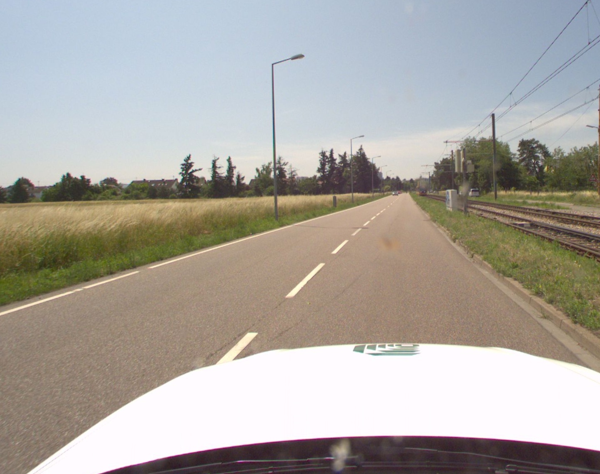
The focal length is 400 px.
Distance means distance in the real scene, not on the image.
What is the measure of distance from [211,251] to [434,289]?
7.18 meters

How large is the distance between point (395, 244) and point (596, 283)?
7.00 metres

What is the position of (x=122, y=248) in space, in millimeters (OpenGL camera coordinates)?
(-4374, -216, -11595)

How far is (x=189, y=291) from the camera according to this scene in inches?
278

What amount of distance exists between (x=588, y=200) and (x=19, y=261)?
137 ft

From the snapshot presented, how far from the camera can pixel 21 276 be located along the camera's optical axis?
27.6ft

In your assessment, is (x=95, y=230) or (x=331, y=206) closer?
(x=95, y=230)

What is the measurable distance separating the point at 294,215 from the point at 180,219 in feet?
34.6

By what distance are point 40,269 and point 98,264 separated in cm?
96

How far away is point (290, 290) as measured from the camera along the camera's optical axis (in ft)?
22.0

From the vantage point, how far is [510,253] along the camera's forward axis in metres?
7.67

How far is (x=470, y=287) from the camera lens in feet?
20.5

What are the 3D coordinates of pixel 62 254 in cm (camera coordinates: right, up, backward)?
(-486, -31, -987)

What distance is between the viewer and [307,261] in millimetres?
9292

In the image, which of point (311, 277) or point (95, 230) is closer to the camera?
point (311, 277)

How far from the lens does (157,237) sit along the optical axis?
1310 cm

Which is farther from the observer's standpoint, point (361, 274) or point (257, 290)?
point (361, 274)

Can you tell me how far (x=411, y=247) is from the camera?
433 inches

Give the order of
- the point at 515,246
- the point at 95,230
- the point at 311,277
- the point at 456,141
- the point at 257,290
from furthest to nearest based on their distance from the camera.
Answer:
the point at 456,141
the point at 95,230
the point at 515,246
the point at 311,277
the point at 257,290

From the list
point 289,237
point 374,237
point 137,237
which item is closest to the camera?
point 137,237

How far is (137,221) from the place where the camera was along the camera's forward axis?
12.3 meters

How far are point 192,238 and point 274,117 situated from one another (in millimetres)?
10446

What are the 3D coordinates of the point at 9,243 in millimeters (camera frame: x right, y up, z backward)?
(-5342, -44, -8998)
